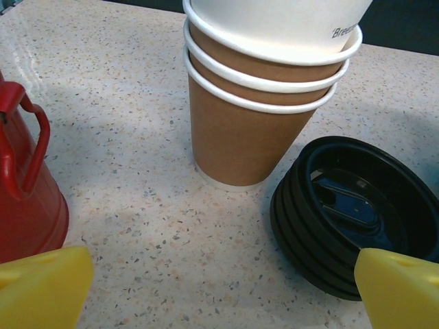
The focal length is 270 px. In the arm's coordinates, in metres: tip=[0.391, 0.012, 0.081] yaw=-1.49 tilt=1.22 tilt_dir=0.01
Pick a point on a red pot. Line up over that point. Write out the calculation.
Red pot: pixel (27, 206)
Where the gripper would land: (201, 312)
Error right in the picture ≈ -0.084 m
Error up in the picture ≈ 0.026 m
Picture right, in the arm's axes = (cos(yaw), sin(yaw)) = (cos(-1.49), sin(-1.49)) = (0.081, -0.997)
Picture up, in the arm's axes = (-sin(yaw), cos(yaw)) = (0.997, 0.081)
Move = error right * picture right + error up * picture up = -0.084 * (0.081, -0.997) + 0.026 * (0.997, 0.081) = (0.019, 0.086) m
New position = tip + move = (0.391, 0.012) + (0.019, 0.086) = (0.410, 0.098) m
Distance to move = sqrt(0.019^2 + 0.086^2) = 0.088 m
Lined up before moving (within 0.02 m)? 0.088 >= 0.02, so no
